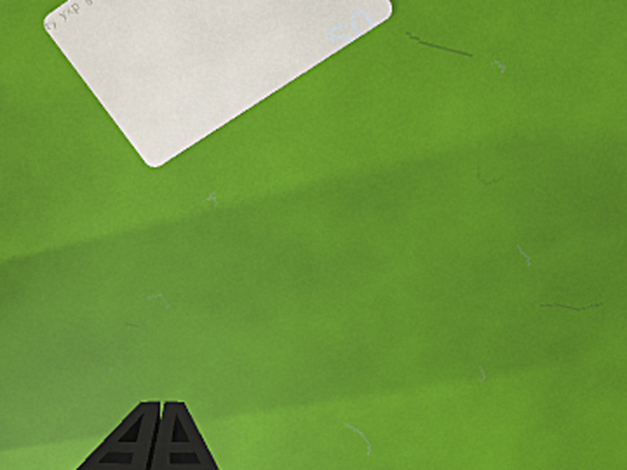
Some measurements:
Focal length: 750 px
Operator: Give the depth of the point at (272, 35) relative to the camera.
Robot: Looking through the camera, the point at (272, 35) is about 21.3 cm away.
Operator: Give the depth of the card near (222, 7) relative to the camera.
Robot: Looking through the camera, the card near (222, 7) is about 20.8 cm away.
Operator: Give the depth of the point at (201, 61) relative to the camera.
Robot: Looking through the camera, the point at (201, 61) is about 21.3 cm away.
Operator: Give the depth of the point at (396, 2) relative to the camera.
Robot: Looking through the camera, the point at (396, 2) is about 21.4 cm away.
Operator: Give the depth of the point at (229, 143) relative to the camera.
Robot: Looking through the camera, the point at (229, 143) is about 22.5 cm away.
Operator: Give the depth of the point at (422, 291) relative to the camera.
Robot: Looking through the camera, the point at (422, 291) is about 25.4 cm away.
